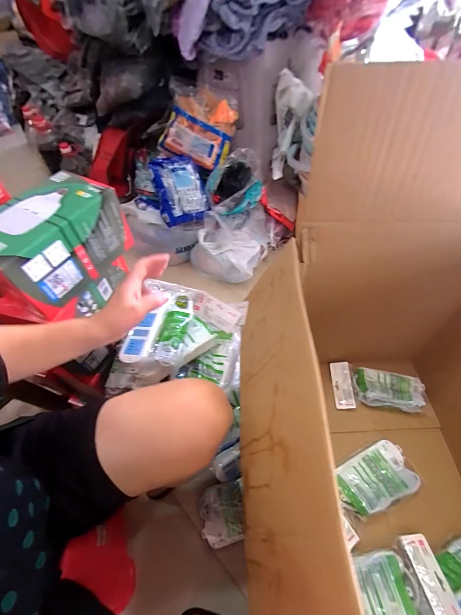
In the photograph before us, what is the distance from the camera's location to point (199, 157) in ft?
3.47

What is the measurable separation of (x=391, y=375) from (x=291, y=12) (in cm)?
121.0

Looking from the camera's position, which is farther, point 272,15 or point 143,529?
point 272,15

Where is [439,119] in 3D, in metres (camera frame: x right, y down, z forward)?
(0.309, -0.275, 0.406)

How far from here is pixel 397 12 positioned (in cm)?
97.0

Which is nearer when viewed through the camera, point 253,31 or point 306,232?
point 306,232

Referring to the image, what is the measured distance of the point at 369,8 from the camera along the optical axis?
84.5 centimetres

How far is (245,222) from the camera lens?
3.697ft

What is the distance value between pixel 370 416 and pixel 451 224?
530 millimetres

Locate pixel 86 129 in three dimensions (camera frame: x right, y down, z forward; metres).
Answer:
(-0.718, -0.887, 1.466)

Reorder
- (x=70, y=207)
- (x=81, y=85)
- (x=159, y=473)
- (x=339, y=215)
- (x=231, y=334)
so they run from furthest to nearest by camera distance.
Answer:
(x=81, y=85)
(x=231, y=334)
(x=339, y=215)
(x=70, y=207)
(x=159, y=473)

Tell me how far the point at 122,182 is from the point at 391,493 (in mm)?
1505

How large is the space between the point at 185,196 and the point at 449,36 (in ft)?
6.58

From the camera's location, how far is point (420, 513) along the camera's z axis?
24.02 inches

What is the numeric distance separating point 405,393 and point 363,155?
2.133 feet

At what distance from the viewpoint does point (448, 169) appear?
44.5 centimetres

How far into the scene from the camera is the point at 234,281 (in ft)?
3.60

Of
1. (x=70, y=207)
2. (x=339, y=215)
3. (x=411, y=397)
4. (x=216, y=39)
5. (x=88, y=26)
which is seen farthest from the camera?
(x=88, y=26)

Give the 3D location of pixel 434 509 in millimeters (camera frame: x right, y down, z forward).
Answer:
(508, 501, 619)

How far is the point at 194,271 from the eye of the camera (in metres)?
1.19

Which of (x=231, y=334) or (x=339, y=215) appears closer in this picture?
(x=339, y=215)

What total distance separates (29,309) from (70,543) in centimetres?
40.8

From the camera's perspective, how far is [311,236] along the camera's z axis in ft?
1.75
